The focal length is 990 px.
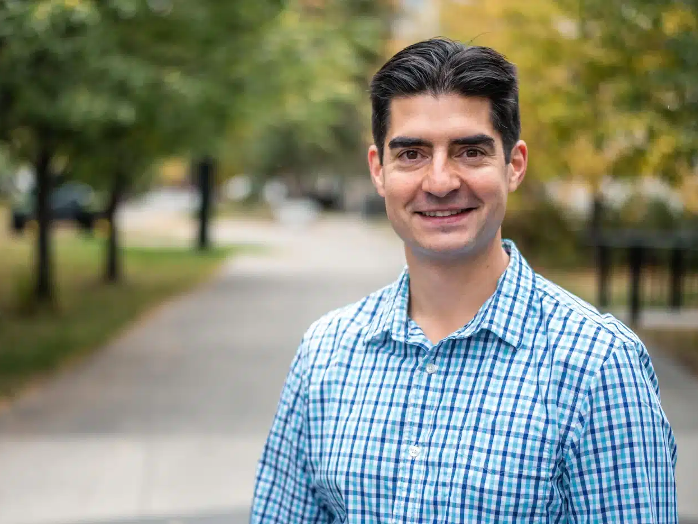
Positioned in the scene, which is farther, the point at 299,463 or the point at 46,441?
the point at 46,441

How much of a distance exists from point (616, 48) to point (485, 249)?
7001 mm

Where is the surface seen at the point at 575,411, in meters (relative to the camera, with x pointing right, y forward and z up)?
(0.42, 1.81, -0.27)

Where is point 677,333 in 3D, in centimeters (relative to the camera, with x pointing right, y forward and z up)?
(379, 1136, -83)

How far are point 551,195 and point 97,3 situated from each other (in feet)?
51.0

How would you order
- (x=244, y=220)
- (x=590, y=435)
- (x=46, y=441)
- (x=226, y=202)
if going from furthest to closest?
(x=226, y=202)
(x=244, y=220)
(x=46, y=441)
(x=590, y=435)

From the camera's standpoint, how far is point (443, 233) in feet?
6.51

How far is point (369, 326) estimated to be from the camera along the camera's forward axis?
6.99ft

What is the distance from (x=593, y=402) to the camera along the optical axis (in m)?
1.80

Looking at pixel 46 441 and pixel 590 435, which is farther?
pixel 46 441

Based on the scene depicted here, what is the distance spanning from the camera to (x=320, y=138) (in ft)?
56.2

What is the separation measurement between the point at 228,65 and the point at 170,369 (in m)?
3.29

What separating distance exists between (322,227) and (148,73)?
1260 inches

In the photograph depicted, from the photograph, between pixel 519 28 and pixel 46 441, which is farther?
pixel 519 28

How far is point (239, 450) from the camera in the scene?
7.00 meters

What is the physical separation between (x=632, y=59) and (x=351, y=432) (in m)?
7.66

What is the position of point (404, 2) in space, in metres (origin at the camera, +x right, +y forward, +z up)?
(2.67, 47.43, 12.47)

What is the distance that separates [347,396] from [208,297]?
14.5 meters

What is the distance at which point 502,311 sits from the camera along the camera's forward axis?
6.41 ft

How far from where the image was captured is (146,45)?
9.73 meters

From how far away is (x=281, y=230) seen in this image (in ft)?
124

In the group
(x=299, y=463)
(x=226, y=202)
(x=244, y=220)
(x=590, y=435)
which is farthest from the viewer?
(x=226, y=202)

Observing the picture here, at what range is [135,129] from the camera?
11934 millimetres
